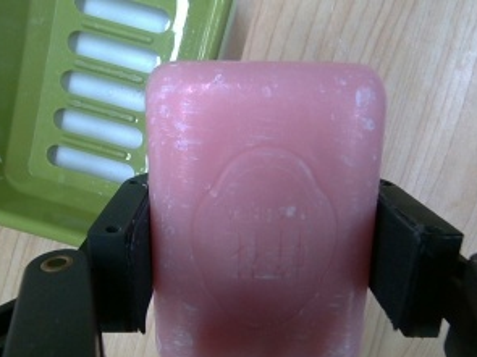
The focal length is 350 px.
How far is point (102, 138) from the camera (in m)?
0.157
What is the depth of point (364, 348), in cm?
18.6
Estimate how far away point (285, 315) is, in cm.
7.2
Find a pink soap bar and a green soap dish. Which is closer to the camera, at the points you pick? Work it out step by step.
Pink soap bar: pixel (265, 128), depth ≈ 6.3 cm
Green soap dish: pixel (67, 54), depth ≈ 14.9 cm
Comparison: 6.3 < 14.9
Answer: pink soap bar
